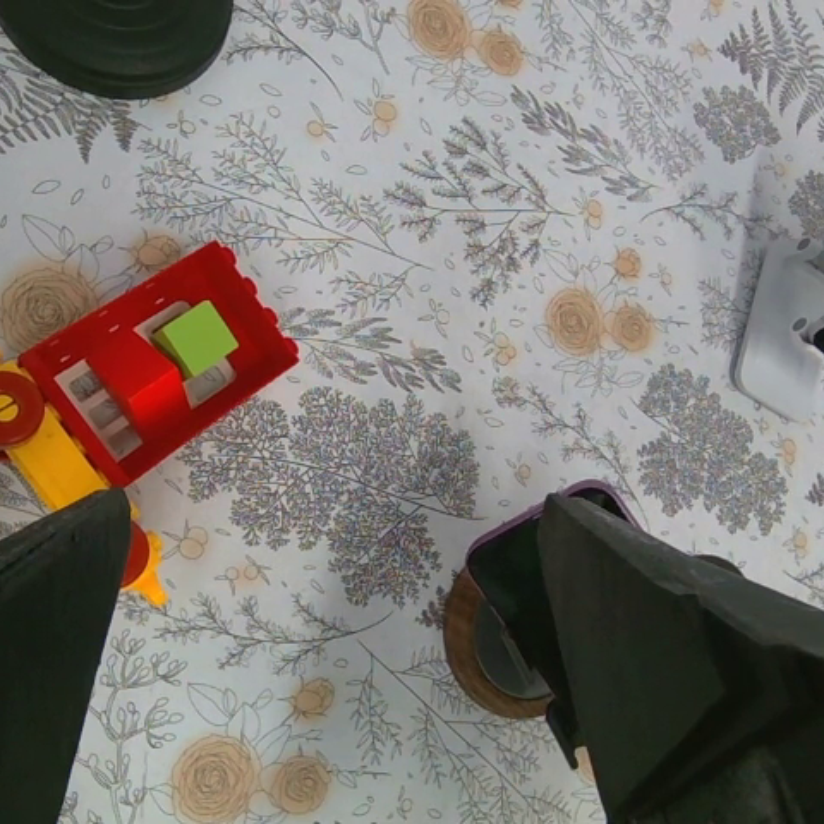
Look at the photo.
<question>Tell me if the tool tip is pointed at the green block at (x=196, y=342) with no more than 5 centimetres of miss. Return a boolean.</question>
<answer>false</answer>
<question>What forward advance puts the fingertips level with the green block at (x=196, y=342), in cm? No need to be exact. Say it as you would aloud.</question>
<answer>fifteen centimetres</answer>
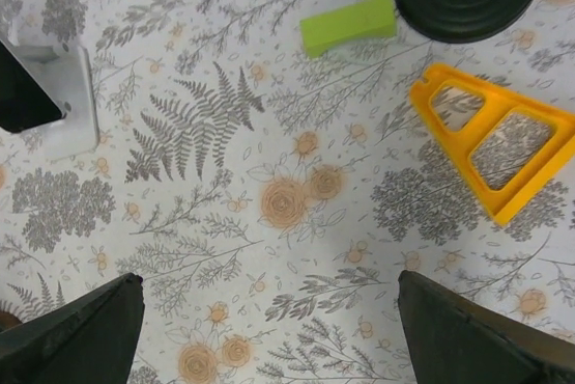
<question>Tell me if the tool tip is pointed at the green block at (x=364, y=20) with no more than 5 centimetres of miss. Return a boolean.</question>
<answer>false</answer>
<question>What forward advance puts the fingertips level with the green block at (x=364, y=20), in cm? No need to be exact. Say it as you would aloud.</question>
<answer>twenty-eight centimetres</answer>
